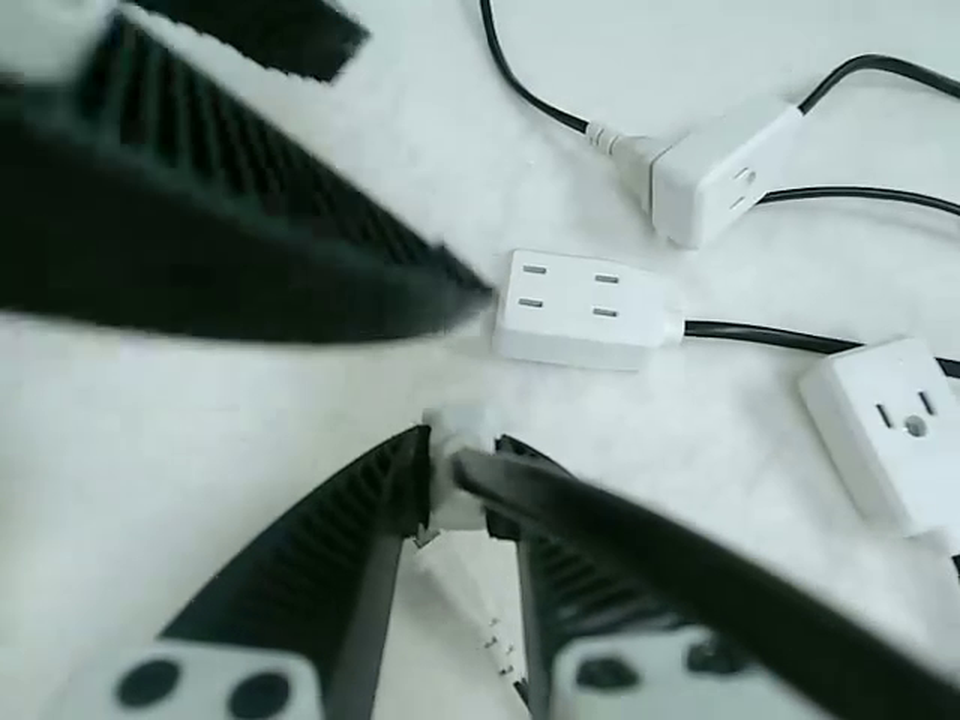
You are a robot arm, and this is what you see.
Prompt: I'm about to grab the smooth white plug seen at (572, 311). How wide is it? A rough figure will do.
Response: approx. 3 centimetres

Prompt: Figure out the length of the smooth white plug seen at (572, 311). A rough figure will do.
Response: approx. 6 centimetres

